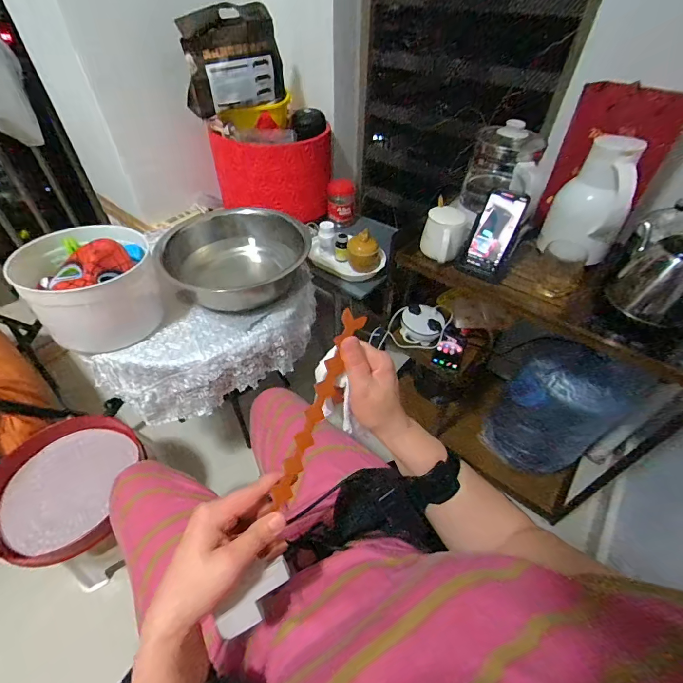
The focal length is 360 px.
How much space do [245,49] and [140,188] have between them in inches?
21.04

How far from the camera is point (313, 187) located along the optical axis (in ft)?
4.058

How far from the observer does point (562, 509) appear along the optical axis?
3.700 feet

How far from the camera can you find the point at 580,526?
3.694ft

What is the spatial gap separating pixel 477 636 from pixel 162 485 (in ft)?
1.804

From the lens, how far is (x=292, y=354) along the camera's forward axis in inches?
37.54

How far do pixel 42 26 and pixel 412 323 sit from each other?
1279mm

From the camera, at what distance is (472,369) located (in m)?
1.155

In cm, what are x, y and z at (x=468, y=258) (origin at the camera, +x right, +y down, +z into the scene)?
(28.9, -18.9, 82.6)

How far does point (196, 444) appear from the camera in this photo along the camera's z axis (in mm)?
1225

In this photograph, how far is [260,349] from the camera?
2.644ft

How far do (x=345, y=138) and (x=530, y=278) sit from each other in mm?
1113

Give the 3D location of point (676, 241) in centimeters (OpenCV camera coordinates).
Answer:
(56.4, -16.8, 61.3)

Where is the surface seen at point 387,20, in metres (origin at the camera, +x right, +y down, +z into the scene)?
(0.150, -1.046, 1.184)

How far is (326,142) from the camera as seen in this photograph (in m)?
1.189

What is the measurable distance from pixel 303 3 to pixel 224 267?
934 millimetres

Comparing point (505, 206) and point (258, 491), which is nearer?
point (258, 491)

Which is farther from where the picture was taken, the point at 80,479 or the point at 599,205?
the point at 80,479

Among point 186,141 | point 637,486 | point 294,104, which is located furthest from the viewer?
point 294,104

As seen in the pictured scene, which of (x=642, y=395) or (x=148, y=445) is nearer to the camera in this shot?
(x=642, y=395)

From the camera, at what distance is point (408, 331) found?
1090 millimetres

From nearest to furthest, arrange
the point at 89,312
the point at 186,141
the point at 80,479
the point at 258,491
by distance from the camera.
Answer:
the point at 258,491, the point at 89,312, the point at 80,479, the point at 186,141

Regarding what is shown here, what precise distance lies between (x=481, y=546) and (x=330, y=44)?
1439mm
